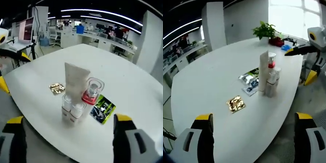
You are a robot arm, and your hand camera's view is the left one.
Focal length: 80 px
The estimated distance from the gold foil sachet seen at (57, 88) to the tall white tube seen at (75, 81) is 8 inches.
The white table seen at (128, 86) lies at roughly 18 inches from the camera.
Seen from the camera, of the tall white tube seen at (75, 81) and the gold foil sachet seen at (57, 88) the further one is the gold foil sachet.
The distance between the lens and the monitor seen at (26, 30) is 17 inches.
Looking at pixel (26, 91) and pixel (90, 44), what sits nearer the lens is pixel (26, 91).
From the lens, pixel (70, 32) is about 99 inches away.
